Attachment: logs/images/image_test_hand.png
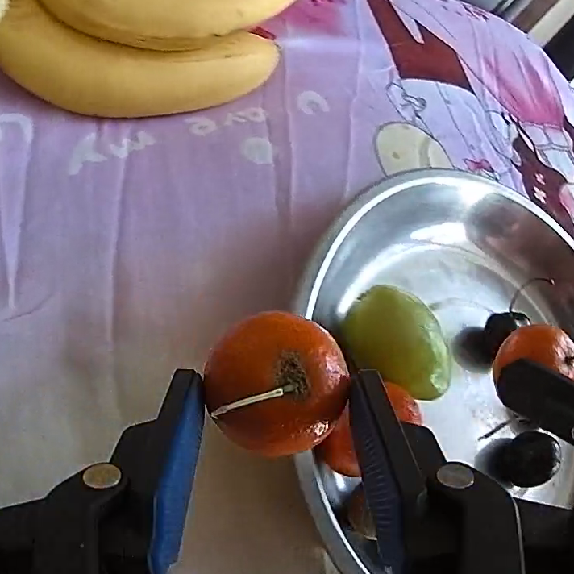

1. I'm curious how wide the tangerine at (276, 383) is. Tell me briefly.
The tangerine at (276, 383): about 3.5 cm.
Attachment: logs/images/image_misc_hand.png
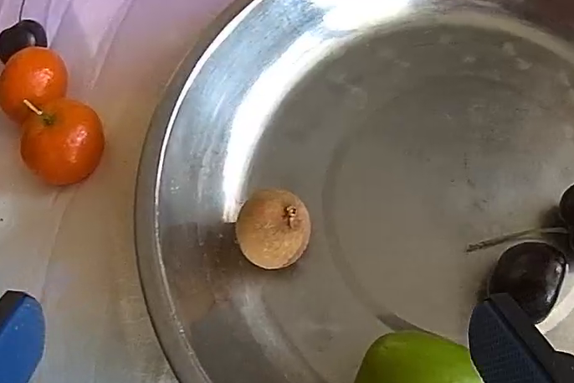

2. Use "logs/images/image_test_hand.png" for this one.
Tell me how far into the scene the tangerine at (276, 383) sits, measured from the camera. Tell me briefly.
Roughly 11.0 cm from the viewpoint.
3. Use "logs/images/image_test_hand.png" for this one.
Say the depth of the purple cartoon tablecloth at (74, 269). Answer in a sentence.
It's 18.1 cm away.
